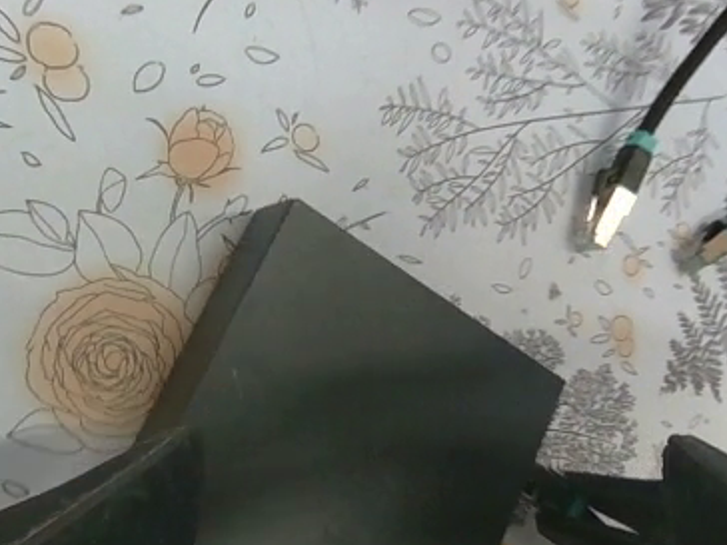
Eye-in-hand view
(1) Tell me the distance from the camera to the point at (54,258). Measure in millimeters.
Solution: About 186mm.
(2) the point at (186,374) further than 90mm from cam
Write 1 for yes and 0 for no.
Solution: 1
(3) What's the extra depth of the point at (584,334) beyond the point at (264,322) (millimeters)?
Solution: About 88mm.
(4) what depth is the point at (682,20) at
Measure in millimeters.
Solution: About 305mm.
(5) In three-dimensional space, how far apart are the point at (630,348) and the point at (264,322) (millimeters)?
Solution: About 160mm.
